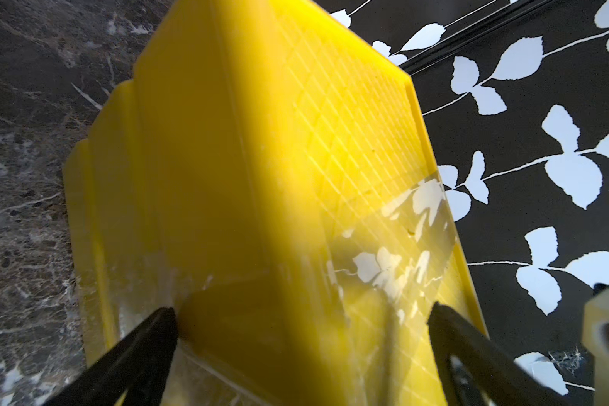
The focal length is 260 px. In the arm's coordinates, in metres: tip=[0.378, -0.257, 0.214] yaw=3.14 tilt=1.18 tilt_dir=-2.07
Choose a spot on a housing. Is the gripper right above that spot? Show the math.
Housing: pixel (276, 186)
Going straight down, the gripper lands at: (115, 316)
Gap right in the image ≈ -0.040 m (as if seen from straight overhead; perspective puts the point's pixel right of the landing spot)
Gap up in the image ≈ 0.028 m
Image right, in the arm's axes = (cos(yaw), sin(yaw)) = (cos(3.14), sin(3.14)) = (-1.000, 0.002)
Image up, in the arm's axes = (-sin(yaw), cos(yaw)) = (-0.002, -1.000)
Move = gap right × image right + gap up × image up = -0.040 × (-1.000, 0.002) + 0.028 × (-0.002, -1.000) = (0.040, -0.028) m
New position = tip + move = (0.378, -0.257) + (0.040, -0.028) = (0.418, -0.285) m
Distance to move = √(0.040² + (-0.028)²) = 0.049 m
Lined up (within 0.02 m)? 0.049 ≥ 0.02, so no
